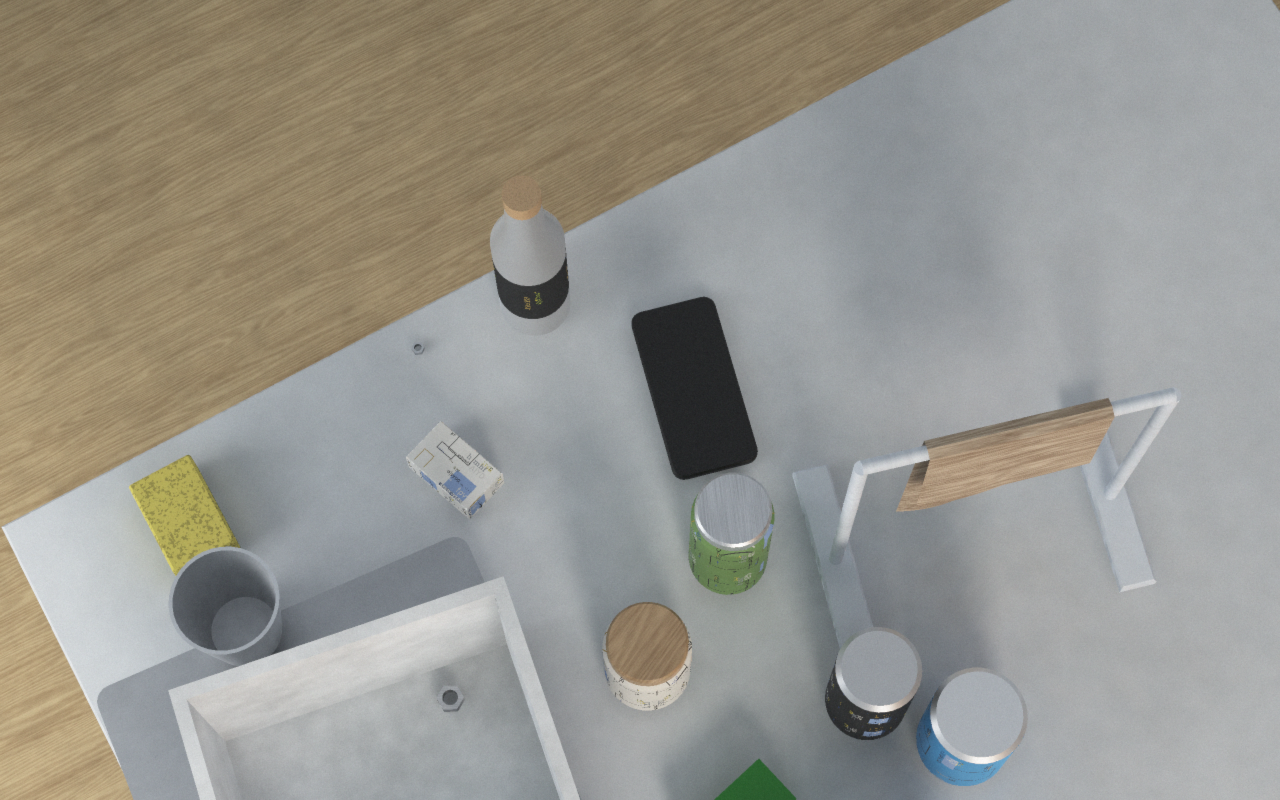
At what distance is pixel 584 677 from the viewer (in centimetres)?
191.6

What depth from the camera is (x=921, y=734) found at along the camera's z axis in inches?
73.10

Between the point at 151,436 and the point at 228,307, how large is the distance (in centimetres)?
17.5

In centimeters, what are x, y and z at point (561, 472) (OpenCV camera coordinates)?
(-6.5, 6.0, 197.2)

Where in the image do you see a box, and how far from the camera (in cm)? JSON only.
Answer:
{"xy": [455, 470], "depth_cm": 194.2}

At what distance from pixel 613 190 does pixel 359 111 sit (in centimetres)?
32.0

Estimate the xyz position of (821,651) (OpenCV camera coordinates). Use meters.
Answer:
(0.147, 0.204, 1.922)

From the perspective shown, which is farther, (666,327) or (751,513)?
(666,327)

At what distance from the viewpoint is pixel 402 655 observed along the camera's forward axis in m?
1.84

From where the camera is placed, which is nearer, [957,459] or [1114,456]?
[957,459]

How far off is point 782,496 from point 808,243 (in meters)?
0.23

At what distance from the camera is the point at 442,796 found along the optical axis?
6.174 feet

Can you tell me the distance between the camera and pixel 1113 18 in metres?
2.11

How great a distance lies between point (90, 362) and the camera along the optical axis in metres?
2.71

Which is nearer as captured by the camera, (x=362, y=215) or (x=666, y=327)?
(x=666, y=327)

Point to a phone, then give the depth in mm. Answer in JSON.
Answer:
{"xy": [694, 388], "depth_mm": 1986}

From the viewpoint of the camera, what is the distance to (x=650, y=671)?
181.6cm

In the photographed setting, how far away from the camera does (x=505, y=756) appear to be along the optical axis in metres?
1.89

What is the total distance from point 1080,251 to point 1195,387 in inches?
6.02
